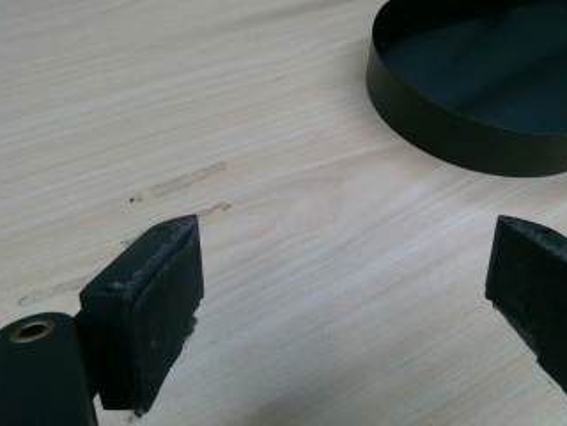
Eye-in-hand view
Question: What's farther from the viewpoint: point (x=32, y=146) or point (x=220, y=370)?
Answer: I'd go with point (x=32, y=146).

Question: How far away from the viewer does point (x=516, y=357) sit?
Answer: Close to 138mm.

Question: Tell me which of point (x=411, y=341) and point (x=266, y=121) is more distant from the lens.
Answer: My answer is point (x=266, y=121).

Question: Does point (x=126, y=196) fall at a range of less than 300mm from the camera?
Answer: Yes

